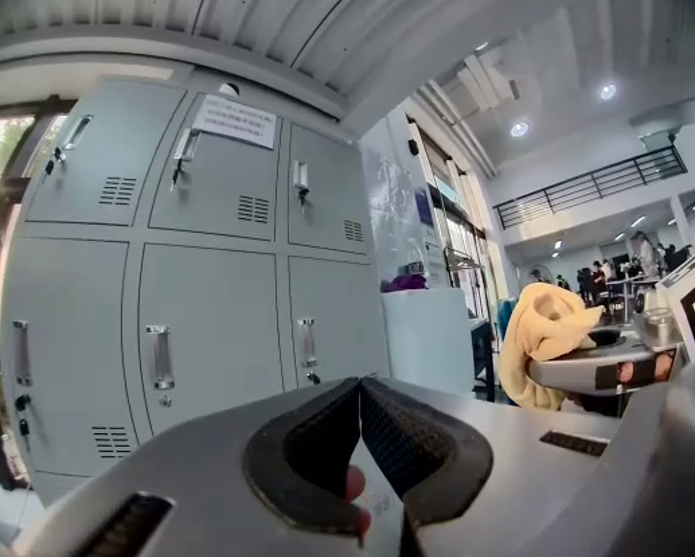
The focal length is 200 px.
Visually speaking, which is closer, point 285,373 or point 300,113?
point 285,373

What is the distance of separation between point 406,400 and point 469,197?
19.909ft

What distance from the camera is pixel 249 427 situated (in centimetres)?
5.9

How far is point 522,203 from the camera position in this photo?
4540mm

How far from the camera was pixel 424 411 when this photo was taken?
6.9 centimetres

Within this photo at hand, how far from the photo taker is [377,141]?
1678 mm

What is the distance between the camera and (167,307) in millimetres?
285

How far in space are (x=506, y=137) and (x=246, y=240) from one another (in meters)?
7.05

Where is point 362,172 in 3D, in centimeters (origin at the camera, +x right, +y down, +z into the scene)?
(5.2, -38.5, 68.9)

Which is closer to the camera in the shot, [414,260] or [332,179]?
[332,179]

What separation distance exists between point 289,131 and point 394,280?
0.59 metres

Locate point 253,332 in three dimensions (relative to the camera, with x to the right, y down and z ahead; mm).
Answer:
(-184, 106, 371)

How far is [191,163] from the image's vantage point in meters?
0.34

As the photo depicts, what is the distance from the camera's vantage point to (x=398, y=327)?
1.953ft

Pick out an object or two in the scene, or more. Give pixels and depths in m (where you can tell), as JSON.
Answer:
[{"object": "cloth", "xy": [545, 341]}, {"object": "lockers", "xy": [179, 287], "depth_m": 0.304}]

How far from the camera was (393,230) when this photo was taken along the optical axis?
81.6 cm

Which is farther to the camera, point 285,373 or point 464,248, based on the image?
point 464,248

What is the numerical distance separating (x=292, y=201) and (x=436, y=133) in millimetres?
4972
